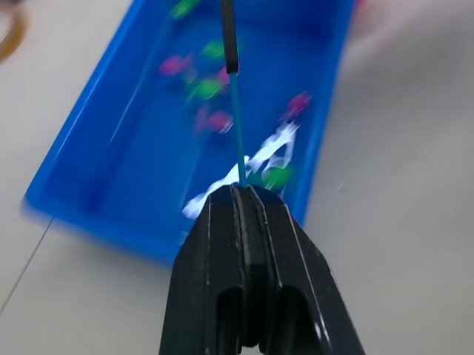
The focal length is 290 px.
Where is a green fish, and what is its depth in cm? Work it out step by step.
Pixel: (206, 89)
Edges: (188, 101), (219, 81)
Apparent size = √((219 − 188)² + (101 − 81)²) = 37 px
True size ≈ 3.7 cm
Depth = focal length × true size ÷ apparent size = 290 × 3.7 ÷ 37 = 29.0 cm
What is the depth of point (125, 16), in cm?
26.6
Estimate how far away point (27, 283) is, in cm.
26.9
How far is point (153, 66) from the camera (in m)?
0.302
